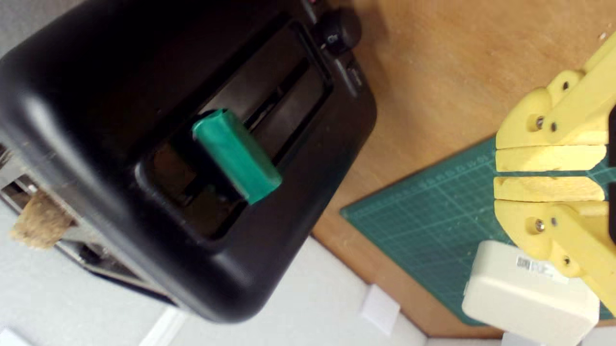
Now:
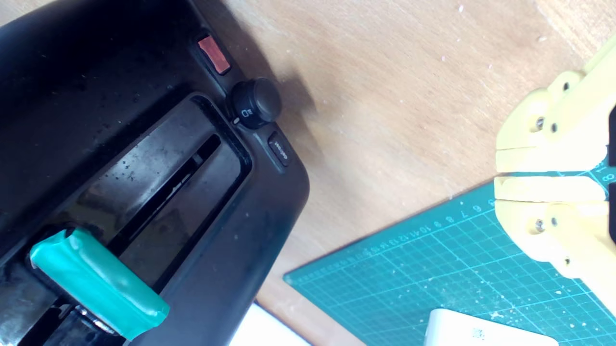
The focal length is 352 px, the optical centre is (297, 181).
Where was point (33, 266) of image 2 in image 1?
[194, 138]
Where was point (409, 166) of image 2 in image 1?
[474, 94]
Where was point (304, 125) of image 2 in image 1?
[376, 57]
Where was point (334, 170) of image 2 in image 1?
[399, 102]
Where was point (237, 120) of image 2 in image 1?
[323, 46]
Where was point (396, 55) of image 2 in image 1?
out of view
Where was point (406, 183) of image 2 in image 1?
[469, 112]
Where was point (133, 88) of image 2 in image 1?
[246, 11]
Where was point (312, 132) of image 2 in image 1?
[382, 63]
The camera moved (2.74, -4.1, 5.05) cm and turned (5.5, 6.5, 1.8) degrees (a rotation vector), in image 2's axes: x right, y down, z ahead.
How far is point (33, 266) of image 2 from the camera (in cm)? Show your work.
In image 1: (194, 138)
Lens distortion: small
Corrected for the turn = (194, 138) rotated by (-5.5, -6.5, -1.8) degrees = (149, 175)
Disparity in x = 149 - 33 = 116 px
Pixels from centre = 149 - 297 = -148 px
Depth = (focal length · move right - pixels from centre · move ahead) / disparity = (352 · 2.74 - (-148) · 5.05) / 116 = (964.48 - (-747.4)) / 116 = 1711.88 / 116 = 14.8 cm
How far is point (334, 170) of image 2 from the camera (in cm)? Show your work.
In image 1: (399, 102)
Lens distortion: small
Corrected for the turn = (399, 102) rotated by (-5.5, -6.5, -1.8) degrees = (354, 136)
Disparity in y = 136 - 170 = -34 px
Pixels from centre = 136 - 181 = -45 px
Depth = (focal length · move down - pixels from centre · move ahead) / disparity = (352 · (-4.1) - (-45) · 5.05) / (-34) = (-1443.2 - (-227.25)) / (-34) = -1215.95 / (-34) = 35.8 cm
